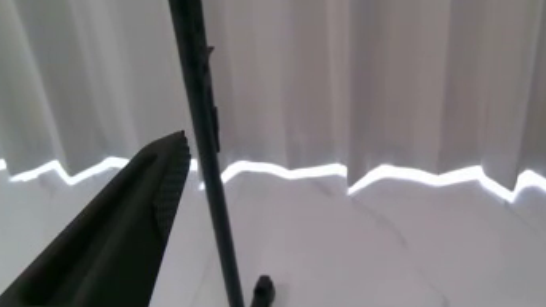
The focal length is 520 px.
| the surface at 521,116 distance from lens | 122 cm |
| deeper object, the surface at 349,261 vs the surface at 331,180 | the surface at 331,180 |
| the surface at 234,31 z distance from camera | 131 cm |
| camera range to the surface at 398,0 | 119 cm |
| true distance the surface at 398,0 to the surface at 349,261 | 62 cm |
